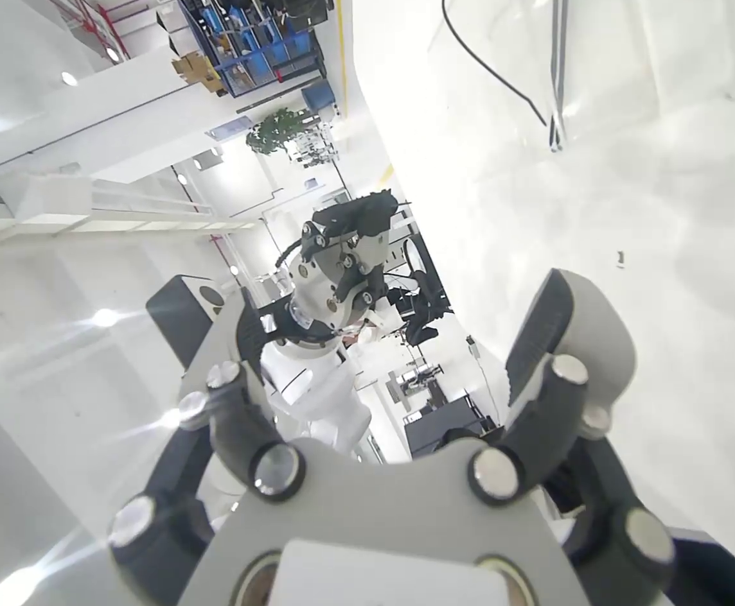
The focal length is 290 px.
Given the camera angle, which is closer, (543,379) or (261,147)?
(543,379)

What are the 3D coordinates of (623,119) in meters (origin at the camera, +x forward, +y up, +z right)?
(0.113, 0.084, 0.117)

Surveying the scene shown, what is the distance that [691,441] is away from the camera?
0.544 feet

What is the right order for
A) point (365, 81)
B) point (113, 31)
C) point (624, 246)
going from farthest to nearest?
point (113, 31), point (365, 81), point (624, 246)

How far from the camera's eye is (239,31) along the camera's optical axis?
11.360 feet

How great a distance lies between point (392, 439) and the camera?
17.558ft

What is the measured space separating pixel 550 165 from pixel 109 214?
5.78 metres

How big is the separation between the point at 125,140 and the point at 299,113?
2556 millimetres

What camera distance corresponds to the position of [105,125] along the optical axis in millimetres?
4049

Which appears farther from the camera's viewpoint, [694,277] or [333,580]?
[694,277]

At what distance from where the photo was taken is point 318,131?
4.98 metres

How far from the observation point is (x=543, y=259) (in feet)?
0.72

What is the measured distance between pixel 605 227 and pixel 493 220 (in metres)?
0.13

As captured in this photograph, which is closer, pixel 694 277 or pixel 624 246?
pixel 694 277

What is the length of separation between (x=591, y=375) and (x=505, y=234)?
0.22 m

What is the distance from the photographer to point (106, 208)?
14.112 feet

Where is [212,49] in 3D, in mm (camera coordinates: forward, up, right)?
(3666, 3479, -2099)

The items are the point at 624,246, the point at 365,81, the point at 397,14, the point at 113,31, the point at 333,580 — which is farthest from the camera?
the point at 113,31

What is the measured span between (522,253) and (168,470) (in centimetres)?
26.8

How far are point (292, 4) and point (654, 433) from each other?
417.6 centimetres

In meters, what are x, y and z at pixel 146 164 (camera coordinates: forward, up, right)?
(4.465, 2.174, -3.399)

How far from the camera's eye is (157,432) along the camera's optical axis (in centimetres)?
433.4

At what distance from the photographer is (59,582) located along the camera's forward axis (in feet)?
10.63
